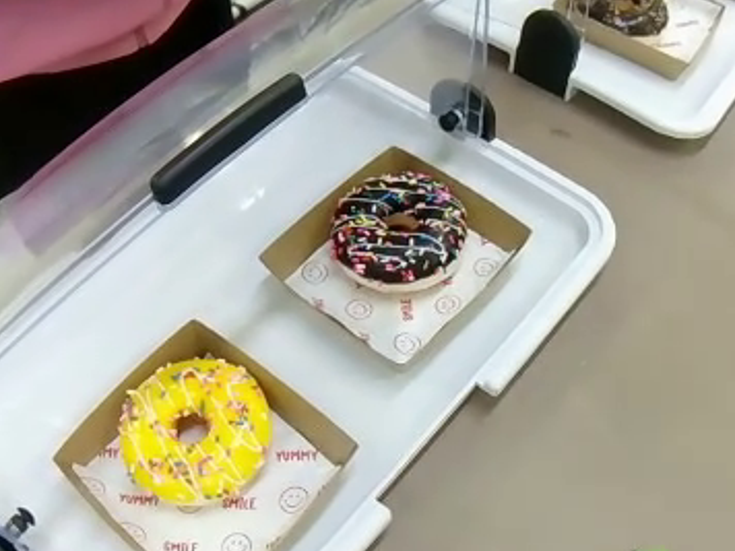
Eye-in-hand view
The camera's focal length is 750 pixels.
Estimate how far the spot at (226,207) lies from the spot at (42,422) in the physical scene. around 212 mm
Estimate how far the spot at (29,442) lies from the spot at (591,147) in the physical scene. around 489 mm
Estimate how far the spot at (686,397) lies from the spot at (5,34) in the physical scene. around 609 mm
